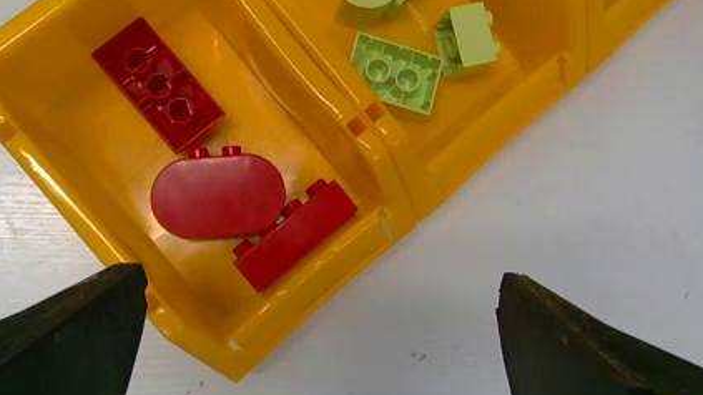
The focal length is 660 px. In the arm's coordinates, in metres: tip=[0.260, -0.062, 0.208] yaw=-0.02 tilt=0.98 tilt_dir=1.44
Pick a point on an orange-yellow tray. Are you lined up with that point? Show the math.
Orange-yellow tray: at (62, 15)
Where the gripper would land if it went straight down: (277, 277)
Error right in the picture ≈ -0.092 m
Error up in the picture ≈ 0.106 m
Picture right, in the arm's axes = (cos(yaw), sin(yaw)) = (cos(-0.02), sin(-0.02)) = (1.000, -0.020)
Picture up, in the arm's axes = (-sin(yaw), cos(yaw)) = (0.020, 1.000)
Move = error right × picture right + error up × picture up = -0.092 × (1.000, -0.020) + 0.106 × (0.020, 1.000) = (-0.090, 0.108) m
Goal = tip + move = (0.260, -0.062) + (-0.090, 0.108) = (0.170, 0.046) m
Distance to move = √((-0.090)² + 0.108²) = 0.141 m
Lined up (within 0.02 m)? 0.141 ≥ 0.02, so no
